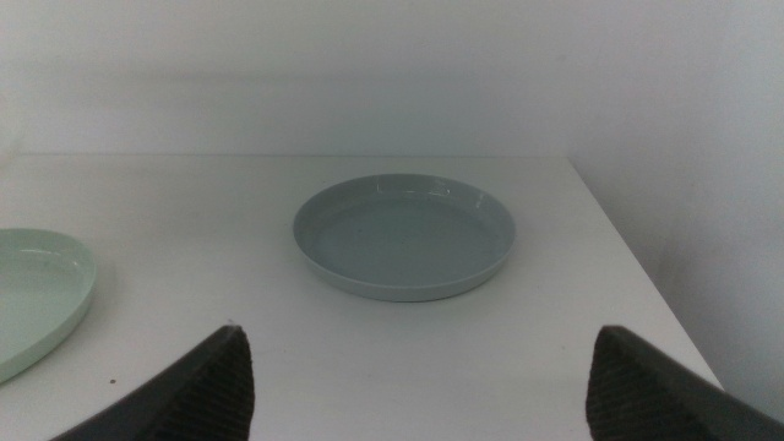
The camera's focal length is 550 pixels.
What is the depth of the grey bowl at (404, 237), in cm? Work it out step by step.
True size ≈ 18.1 cm
Opposite edges: (295, 237), (513, 237)
Size in the image = 513 − 295 = 218 px
Depth = focal length × true size ÷ size in the image = 550 × 18.1 ÷ 218 = 45.7 cm
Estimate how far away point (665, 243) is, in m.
0.71
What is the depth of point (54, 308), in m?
0.39
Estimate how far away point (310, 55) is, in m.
0.59
